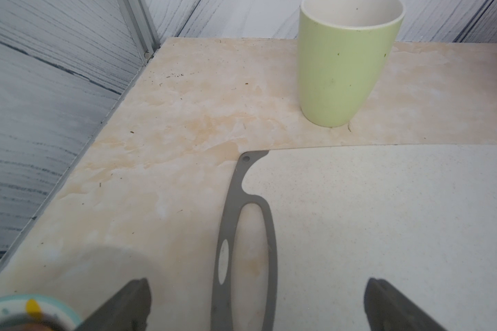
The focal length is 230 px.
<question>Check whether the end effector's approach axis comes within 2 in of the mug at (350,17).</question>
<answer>no</answer>
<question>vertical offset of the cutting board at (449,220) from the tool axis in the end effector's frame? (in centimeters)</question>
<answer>down 3.5</answer>
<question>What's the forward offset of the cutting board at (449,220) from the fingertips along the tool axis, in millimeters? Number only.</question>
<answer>72</answer>
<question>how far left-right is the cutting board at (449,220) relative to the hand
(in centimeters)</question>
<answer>right 15.3</answer>
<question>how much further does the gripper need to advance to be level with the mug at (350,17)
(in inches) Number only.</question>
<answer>6.9</answer>
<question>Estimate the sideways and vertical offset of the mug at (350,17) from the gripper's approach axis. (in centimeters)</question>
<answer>right 9.2 / up 9.5</answer>
